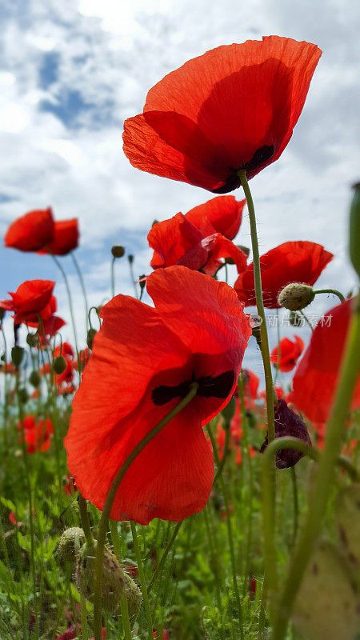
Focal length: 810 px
* **farther from lens, the point at 209,394 or the point at 226,211:** the point at 226,211
* **sensor-to-point at 197,67 distance:** 233 mm
* **camera-to-black flower center at 203,388 distance:** 228 mm
